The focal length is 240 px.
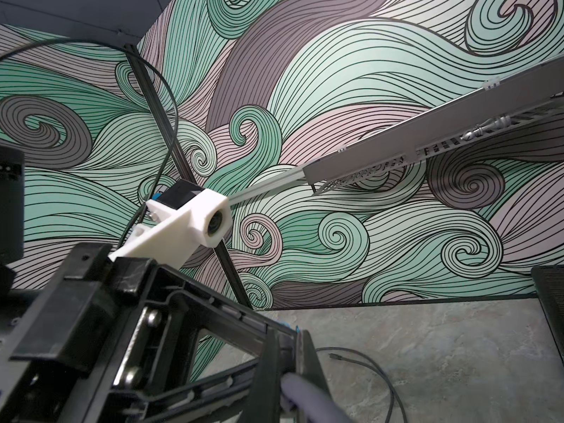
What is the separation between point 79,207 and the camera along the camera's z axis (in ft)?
1.909

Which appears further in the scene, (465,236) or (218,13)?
(218,13)

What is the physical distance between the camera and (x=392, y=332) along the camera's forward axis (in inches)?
21.08

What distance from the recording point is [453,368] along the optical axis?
41.3 centimetres

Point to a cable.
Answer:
(303, 395)

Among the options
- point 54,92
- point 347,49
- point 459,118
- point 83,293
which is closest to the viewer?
point 83,293

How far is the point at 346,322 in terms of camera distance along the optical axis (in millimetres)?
624

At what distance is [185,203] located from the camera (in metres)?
0.176

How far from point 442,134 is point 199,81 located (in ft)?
2.139

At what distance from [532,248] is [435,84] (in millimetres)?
369

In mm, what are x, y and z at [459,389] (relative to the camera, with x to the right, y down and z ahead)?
(286, 267, 380)

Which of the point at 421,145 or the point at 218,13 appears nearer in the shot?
the point at 421,145

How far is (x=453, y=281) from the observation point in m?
0.561

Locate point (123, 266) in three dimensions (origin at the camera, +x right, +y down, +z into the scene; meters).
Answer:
(-0.076, 0.024, 0.115)

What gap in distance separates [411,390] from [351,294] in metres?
0.296

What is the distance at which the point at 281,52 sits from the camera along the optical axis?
57.5cm

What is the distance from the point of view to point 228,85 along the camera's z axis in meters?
0.666

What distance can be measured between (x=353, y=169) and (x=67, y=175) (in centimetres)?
66.2
